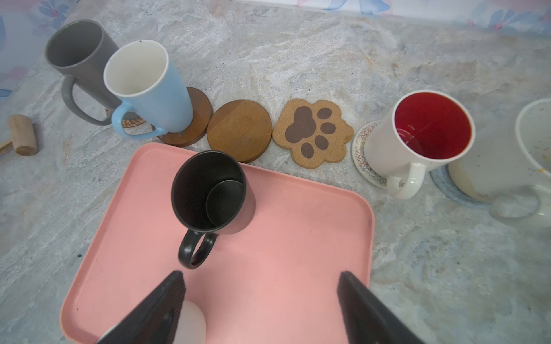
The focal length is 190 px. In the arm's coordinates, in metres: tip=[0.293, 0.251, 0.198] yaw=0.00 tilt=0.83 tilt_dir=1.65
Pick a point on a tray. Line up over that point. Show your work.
Tray: pixel (298, 238)
Where the gripper would land: (270, 261)
Gap right in the image ≈ 0.039 m
Gap up in the image ≈ 0.028 m
Image right, in the arm's axes = (cos(yaw), sin(yaw)) = (cos(0.00), sin(0.00)) = (1.000, 0.000)
Image up, in the arm's axes = (-sin(yaw), cos(yaw)) = (0.000, 1.000)
Move = gap right * image right + gap up * image up = 0.039 * (1.000, 0.000) + 0.028 * (0.000, 1.000) = (0.039, 0.028) m
Goal = tip + move = (0.293, 0.251) + (0.039, 0.028) = (0.332, 0.279) m
Length of the move = sqrt(0.039^2 + 0.028^2) = 0.048 m
Lined up before moving (within 0.02 m)? 0.048 >= 0.02, so no
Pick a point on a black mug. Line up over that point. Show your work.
Black mug: pixel (213, 190)
Where the gripper would land: (270, 261)
Gap right in the image ≈ -0.083 m
Gap up in the image ≈ 0.092 m
Image right, in the arm's axes = (cos(yaw), sin(yaw)) = (cos(0.00), sin(0.00)) = (1.000, 0.000)
Image up, in the arm's axes = (-sin(yaw), cos(yaw)) = (0.000, 1.000)
Move = gap right * image right + gap up * image up = -0.083 * (1.000, 0.000) + 0.092 * (0.000, 1.000) = (-0.083, 0.092) m
Goal = tip + move = (0.293, 0.251) + (-0.083, 0.092) = (0.210, 0.343) m
Length of the move = sqrt((-0.083)^2 + 0.092^2) = 0.124 m
Lined up before moving (within 0.02 m)? 0.124 >= 0.02, so no
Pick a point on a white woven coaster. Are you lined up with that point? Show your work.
White woven coaster: pixel (362, 152)
Where the gripper would land: (270, 261)
Gap right in the image ≈ 0.144 m
Gap up in the image ≈ 0.143 m
Image right, in the arm's axes = (cos(yaw), sin(yaw)) = (cos(0.00), sin(0.00)) = (1.000, 0.000)
Image up, in the arm's axes = (-sin(yaw), cos(yaw)) = (0.000, 1.000)
Move = gap right * image right + gap up * image up = 0.144 * (1.000, 0.000) + 0.143 * (0.000, 1.000) = (0.144, 0.143) m
Goal = tip + move = (0.293, 0.251) + (0.144, 0.143) = (0.437, 0.394) m
Length of the move = sqrt(0.144^2 + 0.143^2) = 0.203 m
Lined up (within 0.02 m)? 0.203 >= 0.02, so no
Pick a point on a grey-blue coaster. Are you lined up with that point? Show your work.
Grey-blue coaster: pixel (441, 181)
Where the gripper would land: (270, 261)
Gap right in the image ≈ 0.244 m
Gap up in the image ≈ 0.096 m
Image right, in the arm's axes = (cos(yaw), sin(yaw)) = (cos(0.00), sin(0.00)) = (1.000, 0.000)
Image up, in the arm's axes = (-sin(yaw), cos(yaw)) = (0.000, 1.000)
Move = gap right * image right + gap up * image up = 0.244 * (1.000, 0.000) + 0.096 * (0.000, 1.000) = (0.244, 0.096) m
Goal = tip + move = (0.293, 0.251) + (0.244, 0.096) = (0.537, 0.347) m
Length of the move = sqrt(0.244^2 + 0.096^2) = 0.262 m
Lined up (within 0.02 m)? 0.262 >= 0.02, so no
